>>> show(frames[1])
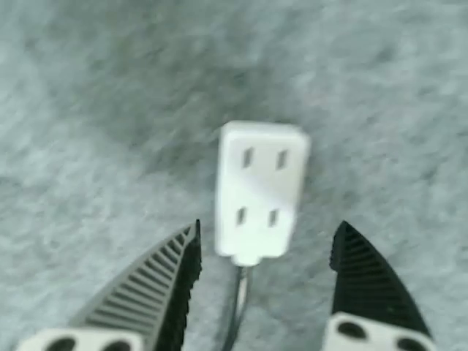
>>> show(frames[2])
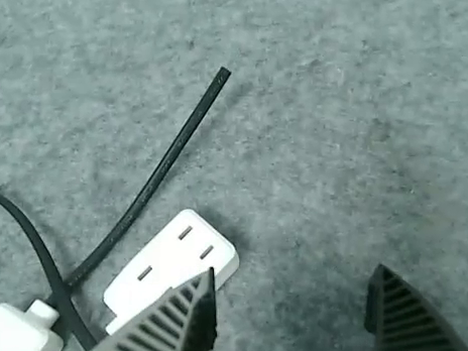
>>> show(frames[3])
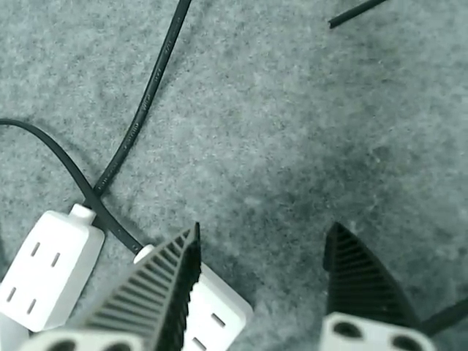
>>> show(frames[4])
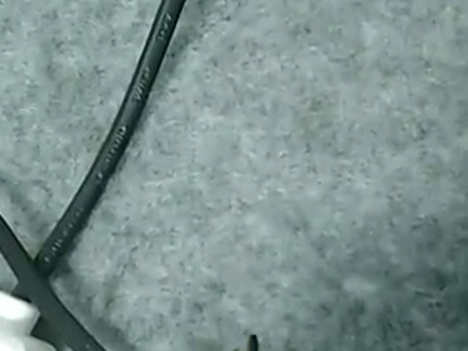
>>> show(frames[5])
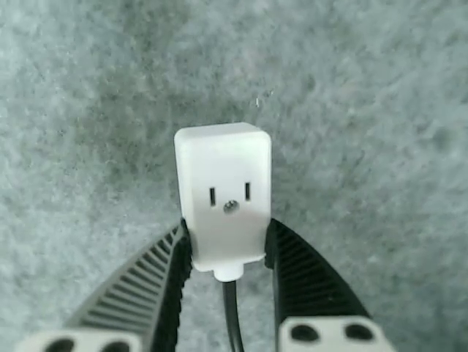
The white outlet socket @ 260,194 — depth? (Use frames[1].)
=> 12.4 cm.
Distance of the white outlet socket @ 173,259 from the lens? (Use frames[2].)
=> 17.7 cm.
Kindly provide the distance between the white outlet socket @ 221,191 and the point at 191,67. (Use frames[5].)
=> 5.5 cm.
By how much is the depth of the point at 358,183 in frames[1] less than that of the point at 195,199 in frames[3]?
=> 2.2 cm.
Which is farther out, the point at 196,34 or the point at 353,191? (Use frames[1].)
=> The point at 353,191.
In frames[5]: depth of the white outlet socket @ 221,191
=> 11.3 cm.
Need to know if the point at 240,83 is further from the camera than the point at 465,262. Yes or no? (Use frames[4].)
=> Yes.
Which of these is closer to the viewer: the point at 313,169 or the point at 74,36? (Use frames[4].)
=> The point at 313,169.
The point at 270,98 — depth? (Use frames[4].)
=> 17.1 cm.
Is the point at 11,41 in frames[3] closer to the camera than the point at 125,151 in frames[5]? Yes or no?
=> No.
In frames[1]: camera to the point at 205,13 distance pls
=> 11.9 cm.
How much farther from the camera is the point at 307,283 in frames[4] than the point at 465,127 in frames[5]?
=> 3.6 cm.
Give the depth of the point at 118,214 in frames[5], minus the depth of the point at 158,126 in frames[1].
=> 2.6 cm.
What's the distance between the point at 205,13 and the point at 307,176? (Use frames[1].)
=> 7.5 cm.
